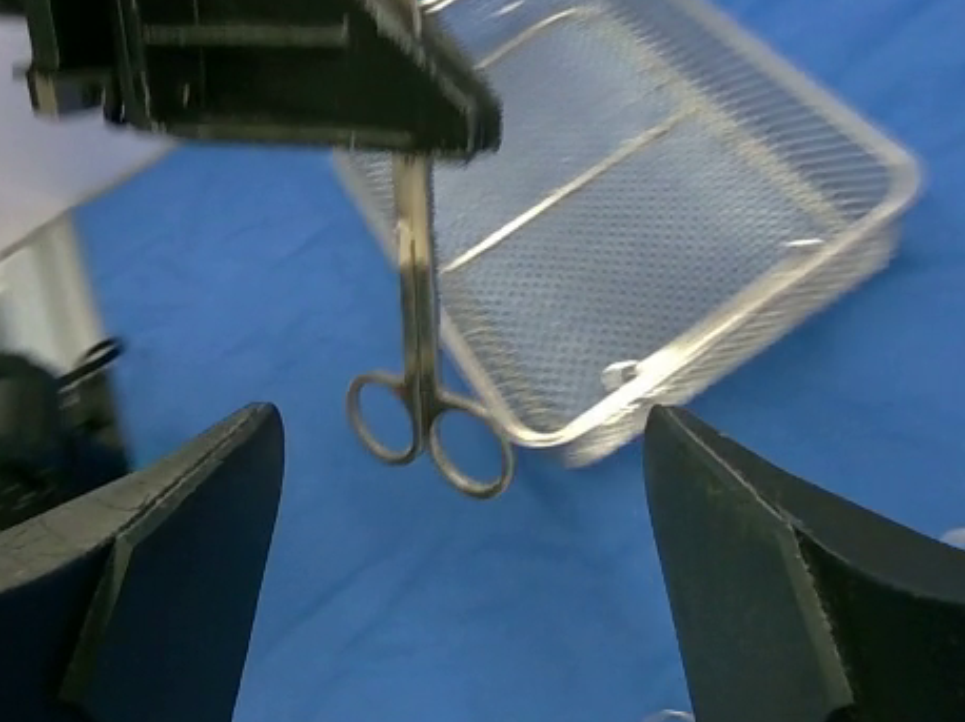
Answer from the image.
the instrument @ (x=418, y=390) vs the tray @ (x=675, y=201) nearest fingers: The instrument.
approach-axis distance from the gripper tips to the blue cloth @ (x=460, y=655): 5.8 centimetres.
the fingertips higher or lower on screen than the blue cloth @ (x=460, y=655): Higher.
